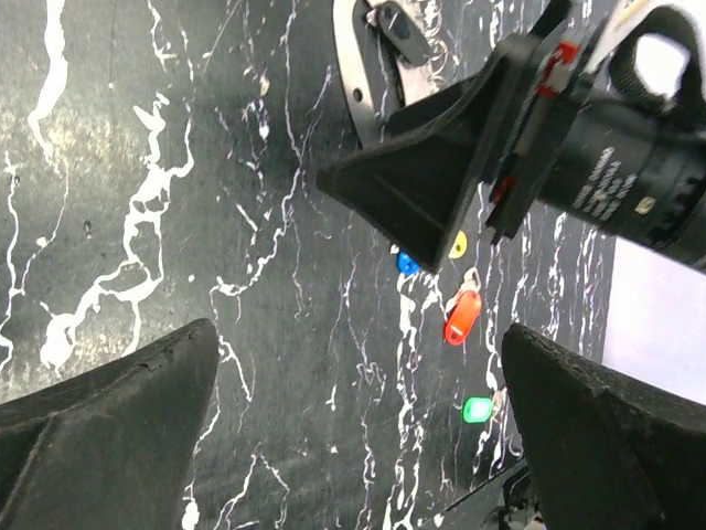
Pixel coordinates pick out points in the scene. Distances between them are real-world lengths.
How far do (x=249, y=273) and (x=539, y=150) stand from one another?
0.147 meters

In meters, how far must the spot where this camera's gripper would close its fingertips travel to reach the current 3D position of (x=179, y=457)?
0.061

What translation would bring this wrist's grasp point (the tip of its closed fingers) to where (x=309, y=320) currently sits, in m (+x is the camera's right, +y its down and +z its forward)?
(-0.026, 0.013, 0.126)

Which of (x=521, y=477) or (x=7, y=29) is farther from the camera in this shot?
(x=521, y=477)

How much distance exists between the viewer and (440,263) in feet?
0.708

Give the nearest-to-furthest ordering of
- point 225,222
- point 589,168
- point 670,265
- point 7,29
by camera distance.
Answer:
point 7,29, point 589,168, point 225,222, point 670,265

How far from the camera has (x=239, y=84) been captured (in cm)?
22.8

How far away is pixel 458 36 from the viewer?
0.358m

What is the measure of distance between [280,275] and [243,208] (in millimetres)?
43

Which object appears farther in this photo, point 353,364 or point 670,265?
point 670,265

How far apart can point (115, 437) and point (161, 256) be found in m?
0.133

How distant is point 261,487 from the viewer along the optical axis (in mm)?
262

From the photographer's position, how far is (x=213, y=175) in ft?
0.732

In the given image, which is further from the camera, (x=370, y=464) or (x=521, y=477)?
(x=521, y=477)

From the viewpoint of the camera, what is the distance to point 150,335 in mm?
209

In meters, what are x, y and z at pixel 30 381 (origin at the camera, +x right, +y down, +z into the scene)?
(-0.120, 0.043, 0.178)

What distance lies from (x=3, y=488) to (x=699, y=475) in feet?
0.293

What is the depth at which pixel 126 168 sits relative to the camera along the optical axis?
0.640 feet

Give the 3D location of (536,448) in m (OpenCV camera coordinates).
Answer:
(0.045, 0.045, 0.115)

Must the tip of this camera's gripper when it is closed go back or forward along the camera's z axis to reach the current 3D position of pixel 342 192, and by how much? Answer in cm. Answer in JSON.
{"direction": "forward", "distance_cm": 8.7}

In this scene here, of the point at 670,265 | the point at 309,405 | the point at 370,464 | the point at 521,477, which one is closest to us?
the point at 309,405

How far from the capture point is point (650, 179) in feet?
0.614

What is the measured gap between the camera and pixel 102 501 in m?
0.083

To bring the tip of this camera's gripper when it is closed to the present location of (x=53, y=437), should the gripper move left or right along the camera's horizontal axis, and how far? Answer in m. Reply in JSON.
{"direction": "left", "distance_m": 0.046}

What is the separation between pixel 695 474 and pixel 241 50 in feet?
0.763

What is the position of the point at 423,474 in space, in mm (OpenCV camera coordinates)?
(57, 169, 382)

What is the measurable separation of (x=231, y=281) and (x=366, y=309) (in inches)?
4.10
